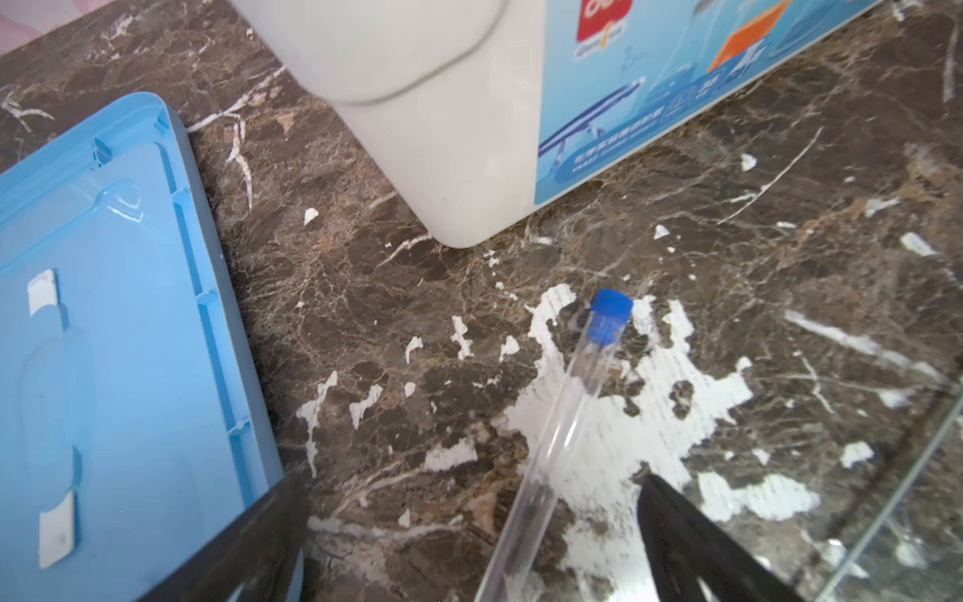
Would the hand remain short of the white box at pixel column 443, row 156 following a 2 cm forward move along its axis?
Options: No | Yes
Yes
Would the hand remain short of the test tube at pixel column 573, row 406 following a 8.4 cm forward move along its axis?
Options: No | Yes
No
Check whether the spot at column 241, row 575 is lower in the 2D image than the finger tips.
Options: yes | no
yes
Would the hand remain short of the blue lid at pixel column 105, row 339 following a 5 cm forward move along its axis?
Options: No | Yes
Yes
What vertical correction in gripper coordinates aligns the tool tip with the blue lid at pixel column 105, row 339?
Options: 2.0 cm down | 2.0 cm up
2.0 cm down
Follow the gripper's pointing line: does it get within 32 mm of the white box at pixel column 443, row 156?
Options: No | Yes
No
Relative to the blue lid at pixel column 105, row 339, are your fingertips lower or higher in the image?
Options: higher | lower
lower
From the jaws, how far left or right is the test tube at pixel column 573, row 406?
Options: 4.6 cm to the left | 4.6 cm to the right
4.6 cm to the right
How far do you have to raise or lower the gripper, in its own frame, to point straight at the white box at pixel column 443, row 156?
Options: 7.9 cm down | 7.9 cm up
7.9 cm up
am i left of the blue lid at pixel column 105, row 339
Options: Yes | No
No
